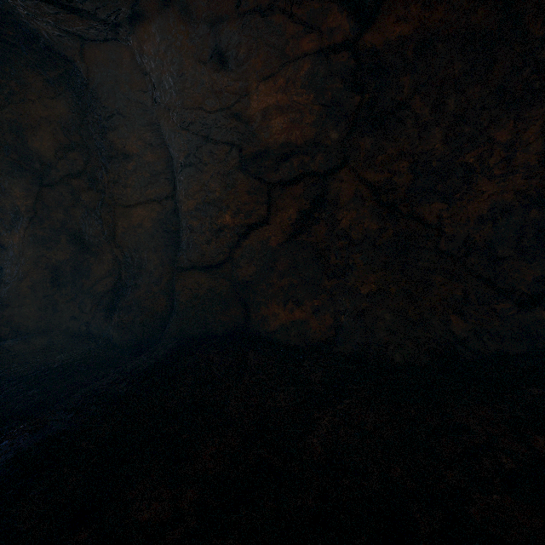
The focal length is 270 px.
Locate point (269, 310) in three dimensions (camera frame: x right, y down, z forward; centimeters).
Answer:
(-5, 58, 418)

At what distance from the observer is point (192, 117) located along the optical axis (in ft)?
13.9

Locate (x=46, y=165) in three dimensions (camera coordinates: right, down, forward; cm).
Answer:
(-453, -214, 546)

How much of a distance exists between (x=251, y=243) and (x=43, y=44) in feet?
13.9

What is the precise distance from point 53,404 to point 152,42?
4.81 meters

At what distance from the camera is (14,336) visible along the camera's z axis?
16.7ft

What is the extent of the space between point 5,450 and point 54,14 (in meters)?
4.79

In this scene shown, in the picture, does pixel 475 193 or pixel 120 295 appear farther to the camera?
pixel 120 295

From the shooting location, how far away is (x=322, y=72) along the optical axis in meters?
3.70

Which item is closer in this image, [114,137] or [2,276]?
[114,137]

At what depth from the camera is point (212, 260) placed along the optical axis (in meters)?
4.51

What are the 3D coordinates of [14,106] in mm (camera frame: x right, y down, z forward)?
(-4586, -2964, 4852)

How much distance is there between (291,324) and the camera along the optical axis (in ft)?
13.2

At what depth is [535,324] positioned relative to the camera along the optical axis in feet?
10.8

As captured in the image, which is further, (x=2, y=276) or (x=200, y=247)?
(x=2, y=276)

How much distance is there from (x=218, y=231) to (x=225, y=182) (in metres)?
0.77

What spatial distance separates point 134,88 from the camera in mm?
4340

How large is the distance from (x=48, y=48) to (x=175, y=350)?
4872 mm

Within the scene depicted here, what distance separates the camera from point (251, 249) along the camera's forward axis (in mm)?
4371

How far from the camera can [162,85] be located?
4.20m

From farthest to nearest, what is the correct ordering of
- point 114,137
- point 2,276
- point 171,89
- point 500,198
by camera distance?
point 2,276 > point 114,137 > point 171,89 > point 500,198

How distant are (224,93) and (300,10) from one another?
53.4 inches

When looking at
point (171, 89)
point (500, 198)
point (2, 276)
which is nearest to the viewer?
point (500, 198)
